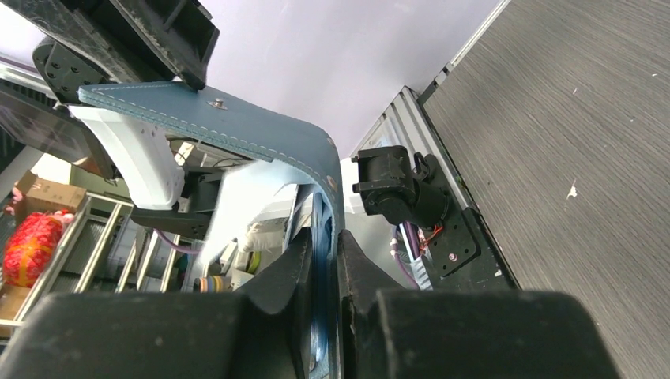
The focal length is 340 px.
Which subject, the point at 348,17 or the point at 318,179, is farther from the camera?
the point at 348,17

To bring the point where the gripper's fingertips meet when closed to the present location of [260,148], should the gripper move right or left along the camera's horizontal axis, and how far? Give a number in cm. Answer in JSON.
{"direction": "left", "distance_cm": 2.3}

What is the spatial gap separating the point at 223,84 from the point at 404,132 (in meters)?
0.362

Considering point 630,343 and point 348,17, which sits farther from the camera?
point 348,17

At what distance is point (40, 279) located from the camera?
3.020 metres

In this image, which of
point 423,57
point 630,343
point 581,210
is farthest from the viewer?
point 423,57

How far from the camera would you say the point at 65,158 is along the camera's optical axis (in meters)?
0.714

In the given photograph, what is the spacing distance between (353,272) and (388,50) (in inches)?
25.10

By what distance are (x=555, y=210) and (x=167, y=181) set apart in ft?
1.472

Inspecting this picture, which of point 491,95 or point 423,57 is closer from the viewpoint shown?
point 491,95

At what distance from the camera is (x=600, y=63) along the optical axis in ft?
1.199

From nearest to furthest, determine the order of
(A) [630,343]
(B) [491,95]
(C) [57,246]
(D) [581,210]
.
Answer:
(A) [630,343] < (D) [581,210] < (B) [491,95] < (C) [57,246]

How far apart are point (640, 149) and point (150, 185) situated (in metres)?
0.515

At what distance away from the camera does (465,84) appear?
0.547 m

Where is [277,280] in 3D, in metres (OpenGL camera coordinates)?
(-0.013, -0.022, -0.086)

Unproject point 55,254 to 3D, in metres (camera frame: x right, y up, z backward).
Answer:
(-2.593, -0.574, -3.184)

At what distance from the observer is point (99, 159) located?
25.69 inches

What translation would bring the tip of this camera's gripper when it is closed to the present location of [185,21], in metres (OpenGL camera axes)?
(-0.078, 0.114, -0.039)

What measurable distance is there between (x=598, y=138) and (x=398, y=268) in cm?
31.3

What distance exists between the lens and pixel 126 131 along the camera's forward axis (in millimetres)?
342

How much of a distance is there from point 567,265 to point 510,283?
0.215ft

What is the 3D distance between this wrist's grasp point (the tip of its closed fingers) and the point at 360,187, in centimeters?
27.7

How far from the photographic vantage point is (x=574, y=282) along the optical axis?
0.323 metres

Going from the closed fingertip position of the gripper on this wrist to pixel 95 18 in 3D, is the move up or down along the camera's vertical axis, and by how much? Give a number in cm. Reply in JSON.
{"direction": "up", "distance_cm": 10.6}

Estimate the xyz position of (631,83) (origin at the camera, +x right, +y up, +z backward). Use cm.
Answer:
(29.7, 10.9, -33.4)

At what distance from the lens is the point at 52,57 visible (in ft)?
0.859

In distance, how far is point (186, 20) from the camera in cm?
19.0
